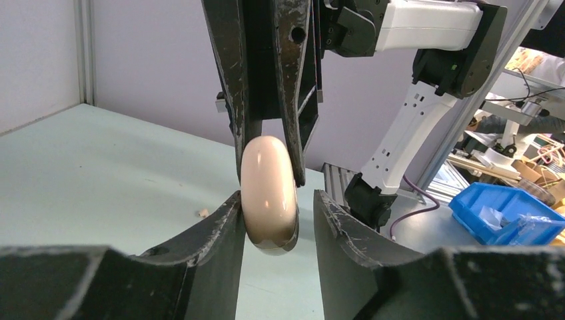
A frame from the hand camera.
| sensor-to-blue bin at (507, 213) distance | 84.9 cm |
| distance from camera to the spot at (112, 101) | 83.6 cm |
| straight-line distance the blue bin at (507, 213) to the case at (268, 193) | 100.5 cm |
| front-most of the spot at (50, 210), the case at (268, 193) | The case at (268, 193) |
